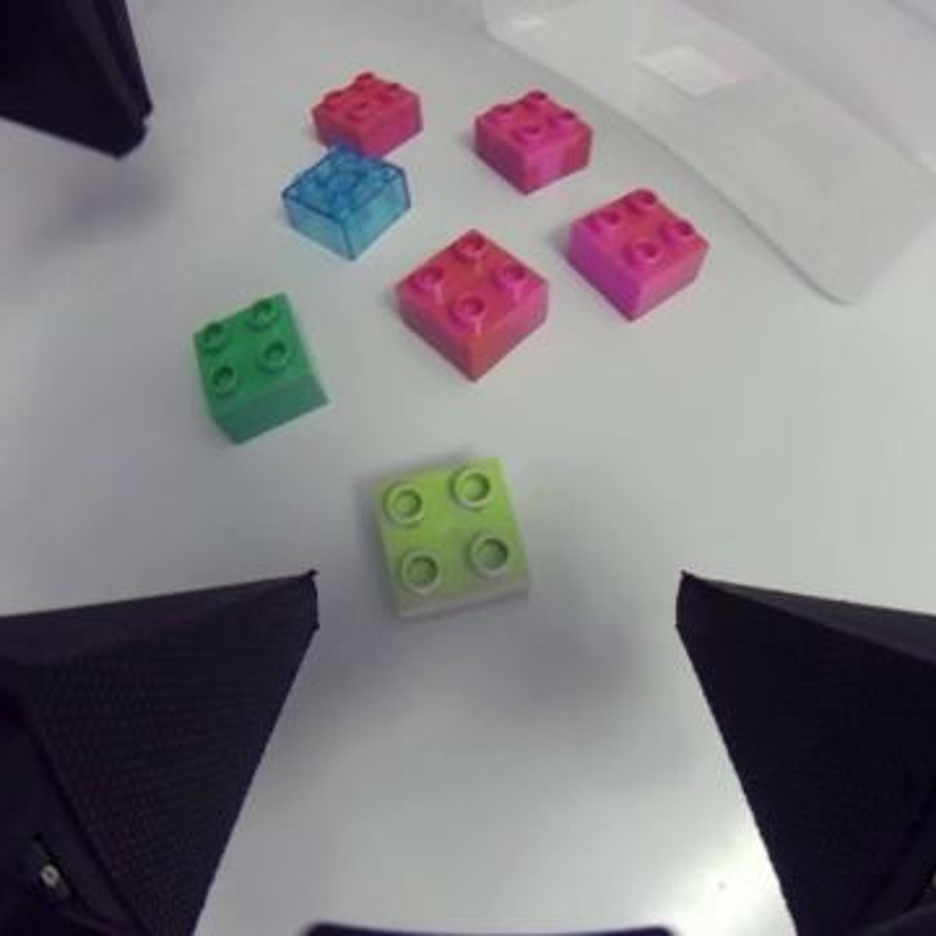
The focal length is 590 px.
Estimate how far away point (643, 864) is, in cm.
11.8
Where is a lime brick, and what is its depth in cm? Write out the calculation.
Pixel: (453, 536)
Edge pixels: (432, 470), (466, 603)
Apparent span = √((466 - 432)² + (603 - 470)²) = 137 px
Real span ≈ 3.3 cm
Depth = focal length × real span / apparent span = 590 × 3.3 / 137 = 14.2 cm
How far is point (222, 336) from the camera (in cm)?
15.3
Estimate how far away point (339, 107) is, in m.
0.200
